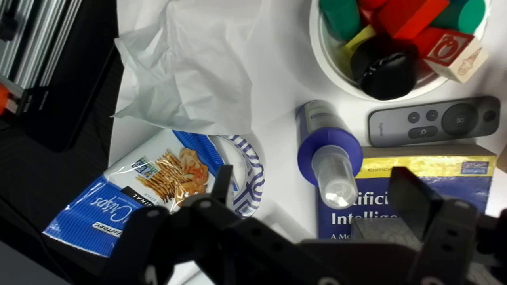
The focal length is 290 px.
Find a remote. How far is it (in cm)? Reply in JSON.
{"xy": [433, 121], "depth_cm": 33.3}
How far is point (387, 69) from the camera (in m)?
0.249
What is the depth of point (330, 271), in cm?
7.3
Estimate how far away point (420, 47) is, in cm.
26.4
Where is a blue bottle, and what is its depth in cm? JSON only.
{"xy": [324, 134], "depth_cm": 22.4}
